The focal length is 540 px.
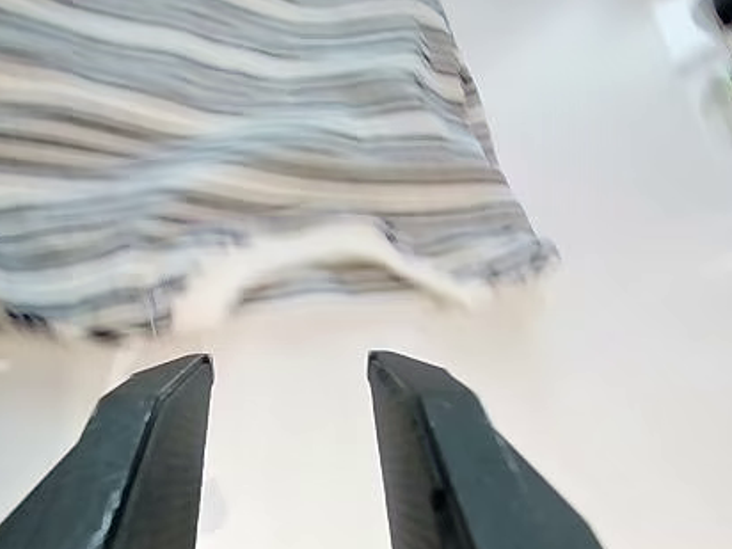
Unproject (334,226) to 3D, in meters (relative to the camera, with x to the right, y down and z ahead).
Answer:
(-0.014, -0.021, 0.239)

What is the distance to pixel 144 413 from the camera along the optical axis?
68 millimetres

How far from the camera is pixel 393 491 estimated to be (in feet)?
0.27

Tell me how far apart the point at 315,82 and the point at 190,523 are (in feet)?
0.79

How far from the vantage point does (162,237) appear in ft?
0.62

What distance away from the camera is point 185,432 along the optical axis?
0.08 meters

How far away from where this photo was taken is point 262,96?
257 millimetres

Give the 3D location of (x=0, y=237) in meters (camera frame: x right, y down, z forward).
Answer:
(-0.114, -0.012, 0.159)

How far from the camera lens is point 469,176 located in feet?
1.04

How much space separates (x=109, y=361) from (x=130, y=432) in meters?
0.11

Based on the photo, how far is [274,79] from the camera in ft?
0.88

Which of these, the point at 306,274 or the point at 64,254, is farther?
the point at 306,274

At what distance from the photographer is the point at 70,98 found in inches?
7.65

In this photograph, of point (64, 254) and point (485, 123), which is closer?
point (64, 254)

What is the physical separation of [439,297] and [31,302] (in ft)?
0.59

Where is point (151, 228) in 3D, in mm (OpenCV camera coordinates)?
(-77, -17, 188)

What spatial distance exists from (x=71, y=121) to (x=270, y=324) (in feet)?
0.34

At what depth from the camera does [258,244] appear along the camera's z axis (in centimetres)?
21.0

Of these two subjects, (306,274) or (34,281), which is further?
(306,274)

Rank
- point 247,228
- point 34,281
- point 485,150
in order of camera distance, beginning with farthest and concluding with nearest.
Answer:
1. point 485,150
2. point 247,228
3. point 34,281

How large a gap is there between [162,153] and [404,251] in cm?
11.7

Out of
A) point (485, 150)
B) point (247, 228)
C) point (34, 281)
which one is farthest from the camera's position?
point (485, 150)

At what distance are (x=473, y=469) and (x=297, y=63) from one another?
0.844 ft
